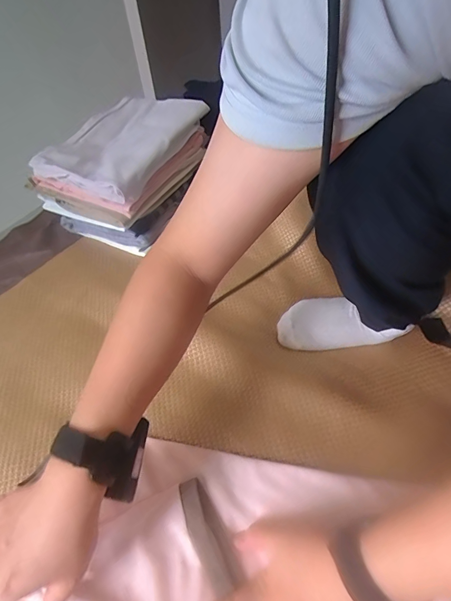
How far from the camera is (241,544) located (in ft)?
1.085

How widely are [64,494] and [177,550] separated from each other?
0.442 ft

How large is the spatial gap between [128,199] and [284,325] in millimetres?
295

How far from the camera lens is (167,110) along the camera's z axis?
2.040ft

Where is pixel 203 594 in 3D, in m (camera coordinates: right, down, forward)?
(-0.019, 0.256, 0.308)

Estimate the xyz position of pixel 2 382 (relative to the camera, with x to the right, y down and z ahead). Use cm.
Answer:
(-29.6, 10.9, 47.0)

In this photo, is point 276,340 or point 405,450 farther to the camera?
point 276,340

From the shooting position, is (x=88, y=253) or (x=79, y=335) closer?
(x=79, y=335)

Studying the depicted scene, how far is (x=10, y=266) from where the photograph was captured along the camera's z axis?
624mm

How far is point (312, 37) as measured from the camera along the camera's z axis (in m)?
0.161

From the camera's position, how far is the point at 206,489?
0.360 meters

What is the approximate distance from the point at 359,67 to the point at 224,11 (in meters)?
2.469

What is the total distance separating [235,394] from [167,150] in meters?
0.387

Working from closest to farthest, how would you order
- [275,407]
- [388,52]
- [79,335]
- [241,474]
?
1. [388,52]
2. [241,474]
3. [275,407]
4. [79,335]

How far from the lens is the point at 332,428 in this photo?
1.331ft

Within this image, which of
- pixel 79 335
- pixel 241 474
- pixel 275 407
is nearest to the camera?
pixel 241 474

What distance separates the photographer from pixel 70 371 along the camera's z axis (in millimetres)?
476

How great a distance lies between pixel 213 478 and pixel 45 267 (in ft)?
1.490

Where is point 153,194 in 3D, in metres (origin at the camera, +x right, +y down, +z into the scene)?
(-0.118, -0.173, 0.578)

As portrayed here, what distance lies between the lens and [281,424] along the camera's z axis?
409mm

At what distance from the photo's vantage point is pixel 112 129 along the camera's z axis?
616mm

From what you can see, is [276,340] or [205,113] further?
[205,113]

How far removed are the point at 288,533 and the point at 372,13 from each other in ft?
1.204
